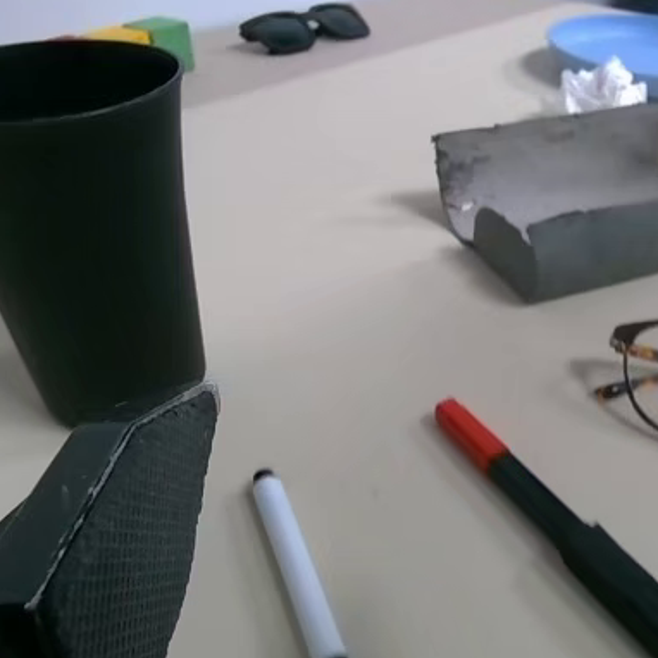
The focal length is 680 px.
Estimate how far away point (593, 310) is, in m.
0.307
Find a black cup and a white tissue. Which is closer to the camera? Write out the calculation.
Black cup: pixel (99, 274), depth ~ 20.4 cm
White tissue: pixel (600, 88), depth ~ 48.3 cm
Comparison: 20.4 < 48.3
Closer to the camera: black cup
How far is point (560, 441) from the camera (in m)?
0.243
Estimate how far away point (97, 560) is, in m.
0.064
